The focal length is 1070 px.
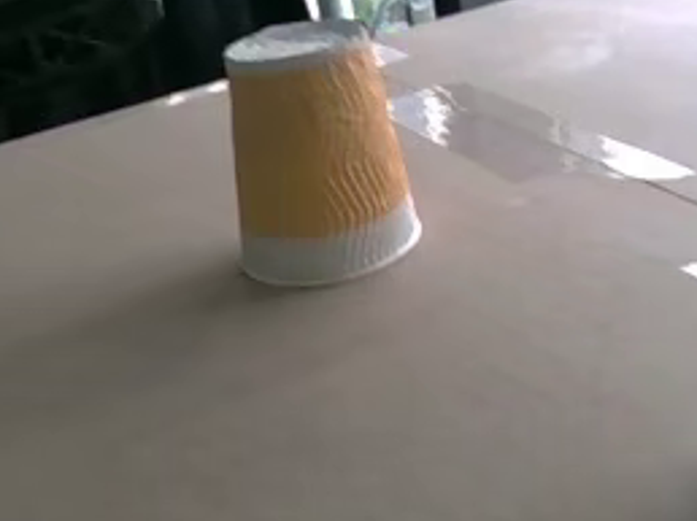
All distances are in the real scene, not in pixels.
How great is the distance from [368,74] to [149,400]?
0.488 feet

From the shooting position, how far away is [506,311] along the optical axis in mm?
378

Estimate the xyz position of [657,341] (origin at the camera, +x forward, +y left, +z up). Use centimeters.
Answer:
(34.9, -9.6, -2.6)

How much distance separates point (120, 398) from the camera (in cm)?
36.1

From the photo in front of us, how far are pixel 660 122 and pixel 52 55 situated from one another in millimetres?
300

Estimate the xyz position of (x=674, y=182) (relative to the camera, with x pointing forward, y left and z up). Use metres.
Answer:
(0.462, -0.132, 0.031)

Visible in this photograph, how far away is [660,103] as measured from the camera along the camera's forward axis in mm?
552

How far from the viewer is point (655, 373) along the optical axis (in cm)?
33.2

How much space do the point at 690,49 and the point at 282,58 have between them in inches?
12.31

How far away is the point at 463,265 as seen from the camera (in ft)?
1.37

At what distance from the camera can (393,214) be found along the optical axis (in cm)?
42.9

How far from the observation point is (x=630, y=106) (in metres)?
0.56

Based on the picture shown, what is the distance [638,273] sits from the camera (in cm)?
39.3

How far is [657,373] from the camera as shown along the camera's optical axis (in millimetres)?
332

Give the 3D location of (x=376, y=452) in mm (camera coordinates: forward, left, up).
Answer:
(312, -7, -56)
